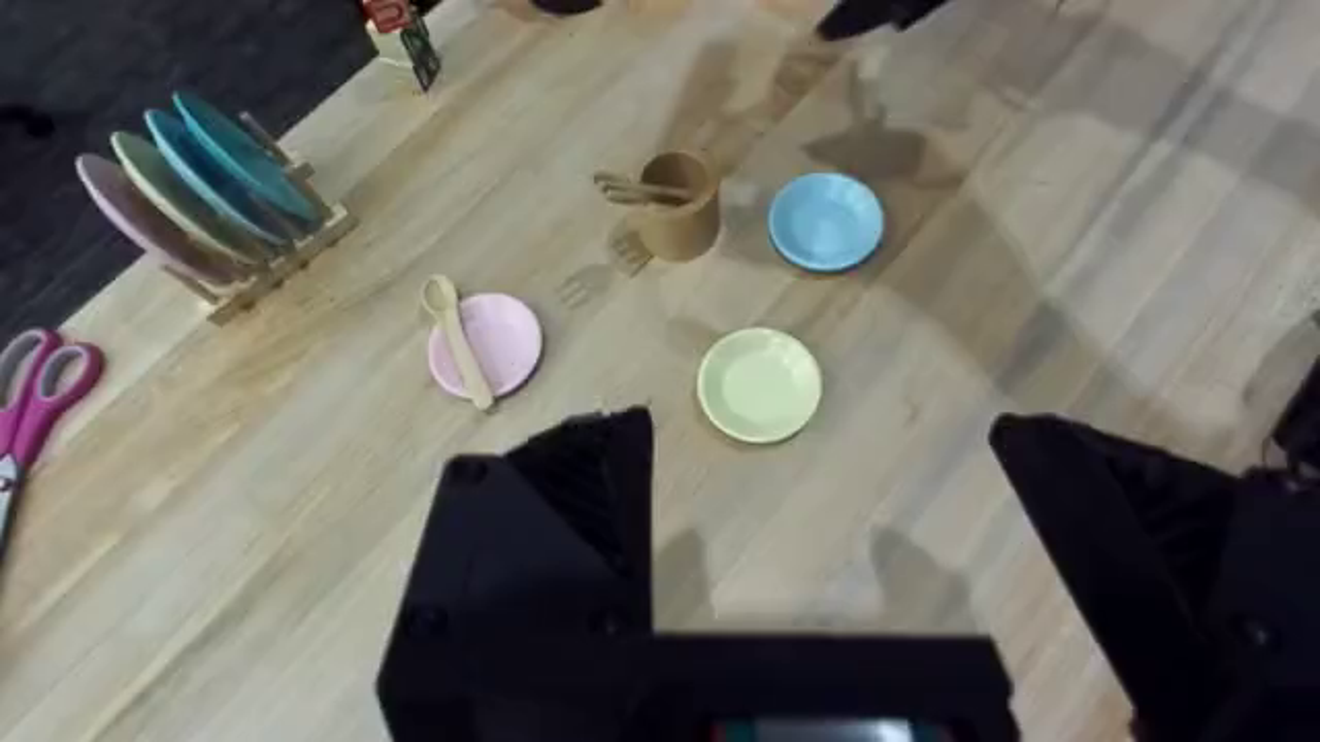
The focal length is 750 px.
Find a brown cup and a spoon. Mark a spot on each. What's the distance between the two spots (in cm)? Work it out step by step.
Brown cup: pixel (675, 227), depth ≈ 49.6 cm
Spoon: pixel (438, 291), depth ≈ 54.9 cm
Difference across the image ≈ 17.6 cm
Depth difference = 54.9 − 49.6 = 5.3 cm
Total distance = √(difference across the image² + depth difference²) = √(17.6² + 5.3²) = 18.4 cm
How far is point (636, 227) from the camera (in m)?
0.553
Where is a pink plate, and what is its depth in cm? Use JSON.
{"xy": [502, 326], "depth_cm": 52.7}
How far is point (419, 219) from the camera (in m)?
0.574
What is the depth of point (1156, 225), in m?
0.514
